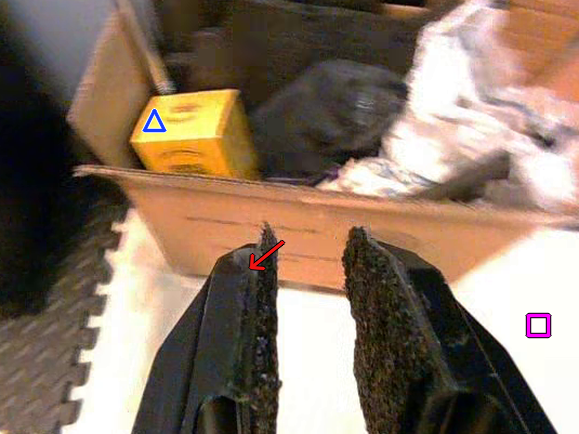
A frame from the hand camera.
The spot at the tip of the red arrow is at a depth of 3.3 in.
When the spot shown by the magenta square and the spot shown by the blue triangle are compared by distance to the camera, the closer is the spot shown by the blue triangle.
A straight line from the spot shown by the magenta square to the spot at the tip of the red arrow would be 29.5 in long.
